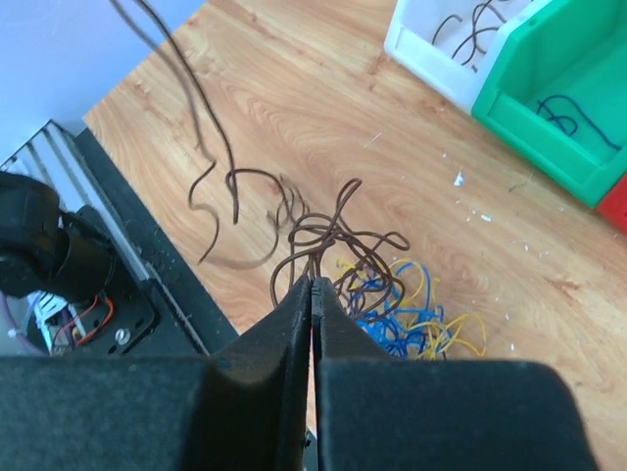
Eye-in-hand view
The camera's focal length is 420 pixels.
Measured from the camera, the spot at pixel 115,299 is 42.8 centimetres away.
From where the picture was taken, the spot at pixel 302,36 is about 49.9 centimetres away.
The distance from the camera to the spot at pixel 245,196 exceeds that to the spot at pixel 565,339 by 15.7 centimetres.
Of the spot at pixel 40,317 and the spot at pixel 327,211, the one farther from the camera is the spot at pixel 40,317.
By my estimate, the spot at pixel 113,200 is 52.8 centimetres from the camera.
